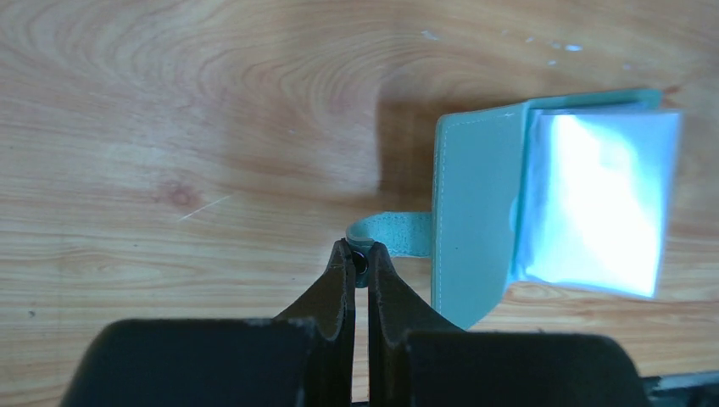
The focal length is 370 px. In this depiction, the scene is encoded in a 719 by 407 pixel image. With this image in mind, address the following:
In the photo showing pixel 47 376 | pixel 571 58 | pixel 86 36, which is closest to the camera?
pixel 86 36

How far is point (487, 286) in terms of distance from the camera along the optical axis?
0.177 m

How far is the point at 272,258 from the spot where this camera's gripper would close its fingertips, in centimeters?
4.7

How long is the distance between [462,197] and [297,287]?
89 mm

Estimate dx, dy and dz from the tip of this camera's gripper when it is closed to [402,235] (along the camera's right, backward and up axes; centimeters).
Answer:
(1.8, -1.5, 0.5)

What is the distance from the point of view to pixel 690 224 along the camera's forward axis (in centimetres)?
24.9

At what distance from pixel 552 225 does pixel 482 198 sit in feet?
0.157

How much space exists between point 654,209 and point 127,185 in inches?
9.21

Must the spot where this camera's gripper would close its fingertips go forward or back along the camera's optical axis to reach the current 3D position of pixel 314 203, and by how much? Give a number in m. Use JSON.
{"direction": "forward", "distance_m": 0.019}

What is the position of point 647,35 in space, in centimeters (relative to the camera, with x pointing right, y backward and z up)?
(14.9, -19.2, 9.1)

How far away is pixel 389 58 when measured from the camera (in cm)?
15.7

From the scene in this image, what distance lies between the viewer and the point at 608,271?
183mm

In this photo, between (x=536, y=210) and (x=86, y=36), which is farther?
(x=536, y=210)

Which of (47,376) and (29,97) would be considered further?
(47,376)

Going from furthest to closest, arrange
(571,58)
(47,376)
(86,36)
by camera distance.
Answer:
(571,58) → (47,376) → (86,36)

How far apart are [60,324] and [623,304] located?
327mm

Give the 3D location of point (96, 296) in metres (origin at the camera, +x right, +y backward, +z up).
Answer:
(-0.114, -0.153, -0.037)

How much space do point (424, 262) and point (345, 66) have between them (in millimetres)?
104

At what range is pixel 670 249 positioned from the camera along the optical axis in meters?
0.252

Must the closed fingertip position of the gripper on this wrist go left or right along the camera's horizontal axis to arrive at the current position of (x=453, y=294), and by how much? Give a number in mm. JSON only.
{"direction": "right", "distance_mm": 41}

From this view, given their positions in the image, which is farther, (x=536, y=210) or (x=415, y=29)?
(x=536, y=210)

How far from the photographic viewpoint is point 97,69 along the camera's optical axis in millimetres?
129

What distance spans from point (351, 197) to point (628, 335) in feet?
0.801

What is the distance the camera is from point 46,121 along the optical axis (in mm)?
130

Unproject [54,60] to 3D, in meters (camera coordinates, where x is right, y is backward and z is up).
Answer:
(-0.108, -0.125, 0.051)

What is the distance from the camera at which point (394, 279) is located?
0.339 feet

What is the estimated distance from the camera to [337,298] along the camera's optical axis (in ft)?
0.292
